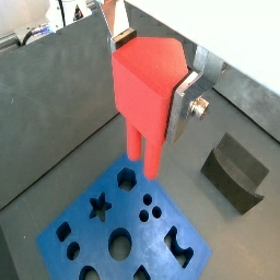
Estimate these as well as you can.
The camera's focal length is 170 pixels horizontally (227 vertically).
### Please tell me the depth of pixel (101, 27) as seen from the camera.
Approx. 45.8 centimetres.

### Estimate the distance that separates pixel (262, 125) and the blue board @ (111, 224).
Approx. 49.4 centimetres.

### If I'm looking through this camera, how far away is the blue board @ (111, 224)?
Approx. 32.1 centimetres.

